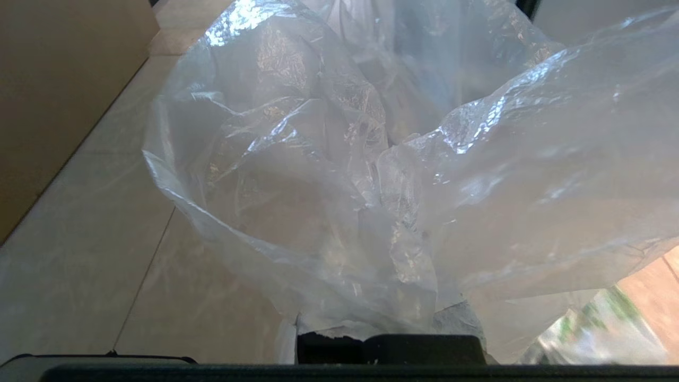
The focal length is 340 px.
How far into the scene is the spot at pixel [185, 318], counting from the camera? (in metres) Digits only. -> 0.703
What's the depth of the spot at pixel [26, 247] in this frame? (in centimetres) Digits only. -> 82.7
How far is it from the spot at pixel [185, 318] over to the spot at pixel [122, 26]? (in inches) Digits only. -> 45.0
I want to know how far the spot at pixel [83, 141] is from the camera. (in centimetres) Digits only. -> 108.0
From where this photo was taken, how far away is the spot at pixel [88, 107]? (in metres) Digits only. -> 1.103
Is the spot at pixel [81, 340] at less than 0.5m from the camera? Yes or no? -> no
